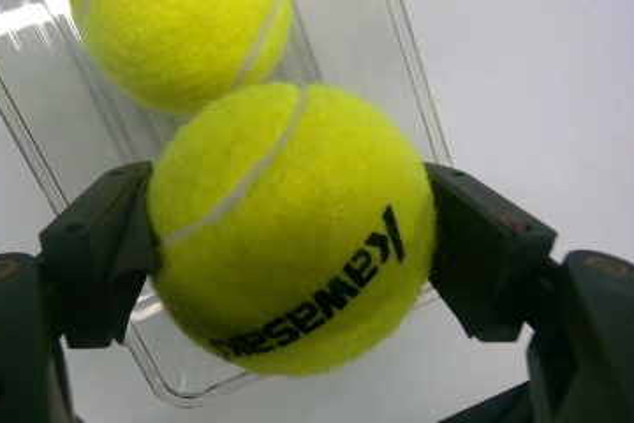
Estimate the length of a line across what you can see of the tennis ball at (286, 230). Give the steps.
Real span: about 5.4 cm
Edges: (154, 230), (434, 230)
Apparent span = 434 - 154 = 280 px
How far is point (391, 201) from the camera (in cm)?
6.5
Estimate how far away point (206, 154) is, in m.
0.067
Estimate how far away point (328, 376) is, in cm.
19.9
